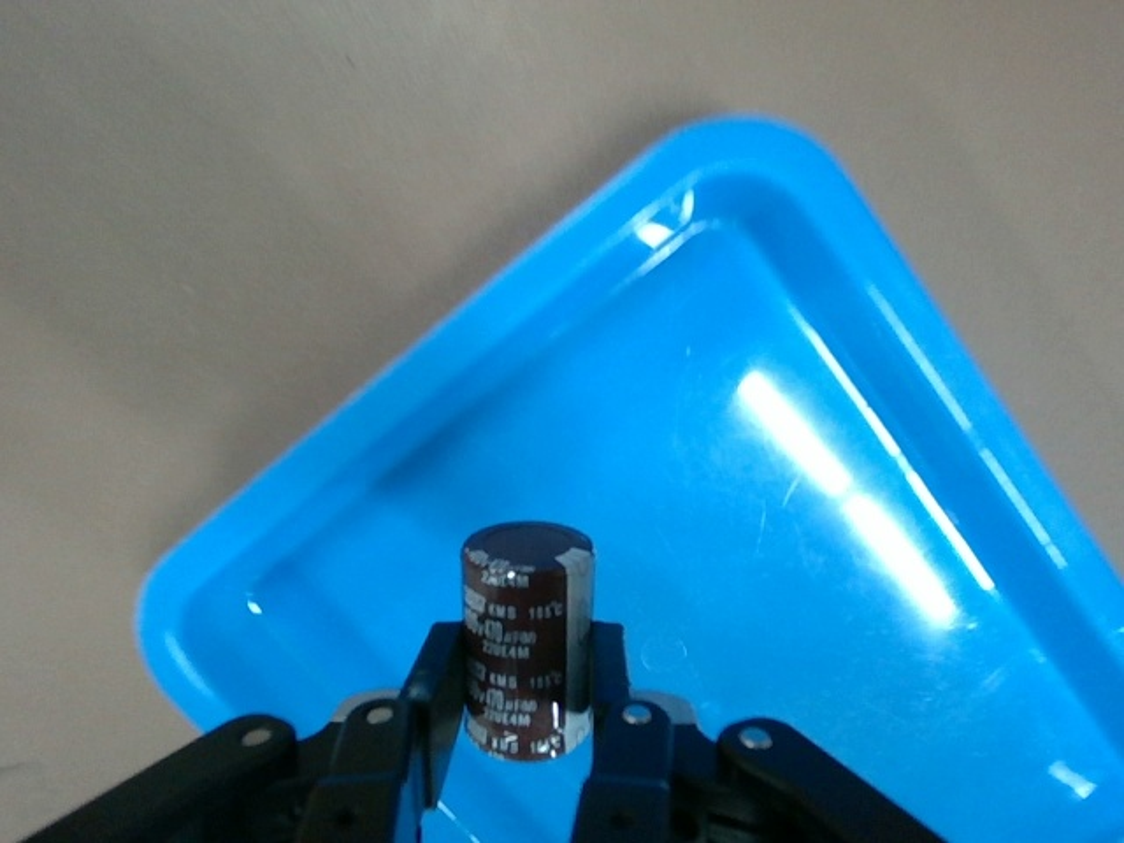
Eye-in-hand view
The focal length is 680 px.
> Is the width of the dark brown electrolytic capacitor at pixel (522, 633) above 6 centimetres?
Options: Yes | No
No
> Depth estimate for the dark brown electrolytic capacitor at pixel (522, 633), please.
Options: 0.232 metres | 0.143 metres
0.143 metres
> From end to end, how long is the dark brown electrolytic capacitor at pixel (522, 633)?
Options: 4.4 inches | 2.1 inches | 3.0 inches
2.1 inches
